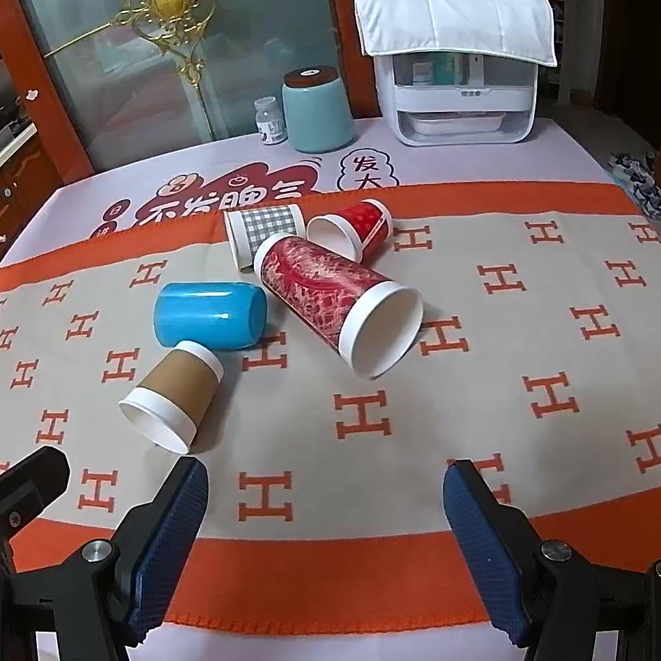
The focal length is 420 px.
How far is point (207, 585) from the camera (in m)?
0.312
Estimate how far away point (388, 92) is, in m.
0.589
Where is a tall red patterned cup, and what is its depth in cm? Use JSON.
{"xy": [365, 315], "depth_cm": 34.1}
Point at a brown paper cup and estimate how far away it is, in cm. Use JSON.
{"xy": [168, 404], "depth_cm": 34.8}
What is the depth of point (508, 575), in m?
0.076
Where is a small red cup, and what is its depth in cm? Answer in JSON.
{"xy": [358, 231], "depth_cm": 45.0}
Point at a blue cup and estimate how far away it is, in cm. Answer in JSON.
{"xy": [213, 315], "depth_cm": 41.1}
